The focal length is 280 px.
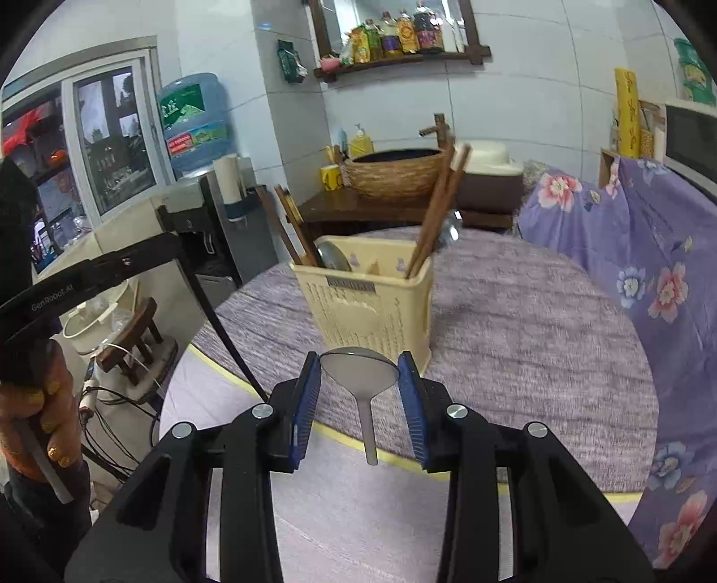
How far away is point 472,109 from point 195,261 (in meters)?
1.349

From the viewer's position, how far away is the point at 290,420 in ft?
0.256

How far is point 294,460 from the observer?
6.7 cm

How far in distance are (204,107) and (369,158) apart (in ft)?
2.236

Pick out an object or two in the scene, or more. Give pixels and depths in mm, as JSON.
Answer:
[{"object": "spoon bowl", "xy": [334, 256], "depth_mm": 326}, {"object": "metal spoon", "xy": [361, 377], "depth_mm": 121}, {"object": "cream plastic utensil holder", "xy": [363, 305], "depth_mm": 267}, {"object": "table", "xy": [538, 337], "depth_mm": 323}]

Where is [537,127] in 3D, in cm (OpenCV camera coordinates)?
(72.9, -66.4, 80.8)

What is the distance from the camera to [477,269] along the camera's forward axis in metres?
0.478

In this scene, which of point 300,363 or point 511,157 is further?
point 511,157

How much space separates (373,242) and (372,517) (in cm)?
28.7

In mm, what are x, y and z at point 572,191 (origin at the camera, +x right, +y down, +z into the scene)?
(578, -265, 549)

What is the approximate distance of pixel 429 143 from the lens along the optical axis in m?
1.048

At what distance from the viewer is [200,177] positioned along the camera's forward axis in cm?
76.9

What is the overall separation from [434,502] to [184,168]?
1.182 metres

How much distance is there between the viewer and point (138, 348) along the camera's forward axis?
1.729ft

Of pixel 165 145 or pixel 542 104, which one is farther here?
pixel 165 145

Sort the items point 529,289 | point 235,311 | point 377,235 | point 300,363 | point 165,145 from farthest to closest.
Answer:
1. point 165,145
2. point 377,235
3. point 235,311
4. point 529,289
5. point 300,363

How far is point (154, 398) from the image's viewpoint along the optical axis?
53.7 centimetres

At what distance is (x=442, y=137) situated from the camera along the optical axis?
0.950 meters
